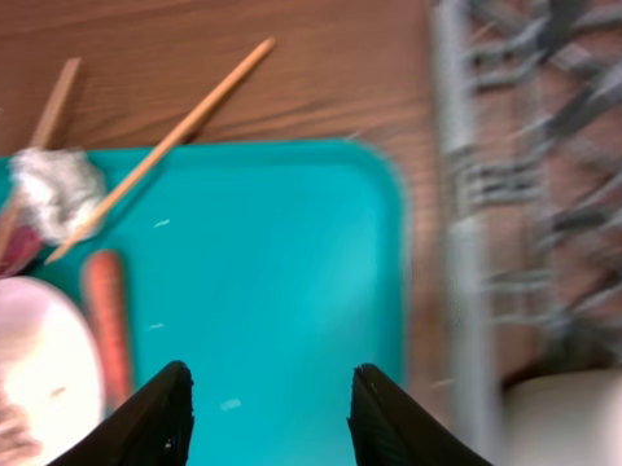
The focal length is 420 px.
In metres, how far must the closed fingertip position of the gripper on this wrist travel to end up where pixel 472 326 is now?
0.111

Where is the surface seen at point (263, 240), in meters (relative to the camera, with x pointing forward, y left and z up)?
(0.308, 0.036, -0.005)

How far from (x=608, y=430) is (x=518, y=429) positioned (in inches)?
1.82

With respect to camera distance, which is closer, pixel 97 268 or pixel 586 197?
pixel 586 197

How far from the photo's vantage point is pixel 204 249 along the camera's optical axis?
319mm

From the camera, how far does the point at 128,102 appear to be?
13.75 inches

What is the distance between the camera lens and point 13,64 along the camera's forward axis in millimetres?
389

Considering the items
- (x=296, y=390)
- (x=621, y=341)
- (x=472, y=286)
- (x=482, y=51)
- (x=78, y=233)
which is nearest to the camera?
(x=472, y=286)

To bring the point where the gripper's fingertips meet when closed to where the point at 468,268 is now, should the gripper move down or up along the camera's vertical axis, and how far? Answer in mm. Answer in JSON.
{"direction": "up", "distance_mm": 20}

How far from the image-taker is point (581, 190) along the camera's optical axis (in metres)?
0.257

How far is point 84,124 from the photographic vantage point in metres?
0.360

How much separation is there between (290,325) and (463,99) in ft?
0.610

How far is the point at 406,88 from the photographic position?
0.292m

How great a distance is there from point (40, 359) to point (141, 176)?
0.185 meters

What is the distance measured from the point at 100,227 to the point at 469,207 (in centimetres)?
29.2

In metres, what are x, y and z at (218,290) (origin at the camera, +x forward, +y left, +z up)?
(0.314, 0.071, -0.044)

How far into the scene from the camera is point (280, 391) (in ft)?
0.978

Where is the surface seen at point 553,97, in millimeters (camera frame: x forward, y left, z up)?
(260, -142, 80)

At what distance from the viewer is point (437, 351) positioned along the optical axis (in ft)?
0.902

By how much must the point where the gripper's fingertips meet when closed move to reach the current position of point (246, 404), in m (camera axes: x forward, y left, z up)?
(0.210, 0.038, -0.091)

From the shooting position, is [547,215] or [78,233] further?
[78,233]

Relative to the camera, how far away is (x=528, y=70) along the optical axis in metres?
0.263

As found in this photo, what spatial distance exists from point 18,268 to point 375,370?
367 mm

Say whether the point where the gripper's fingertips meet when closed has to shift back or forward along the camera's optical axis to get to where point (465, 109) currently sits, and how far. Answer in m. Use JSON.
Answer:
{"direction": "forward", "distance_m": 0.088}

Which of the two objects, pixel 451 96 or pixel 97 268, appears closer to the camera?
pixel 451 96

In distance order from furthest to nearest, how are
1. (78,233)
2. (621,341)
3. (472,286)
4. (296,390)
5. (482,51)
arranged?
(78,233) > (296,390) > (482,51) > (621,341) > (472,286)

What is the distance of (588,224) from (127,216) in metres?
0.323
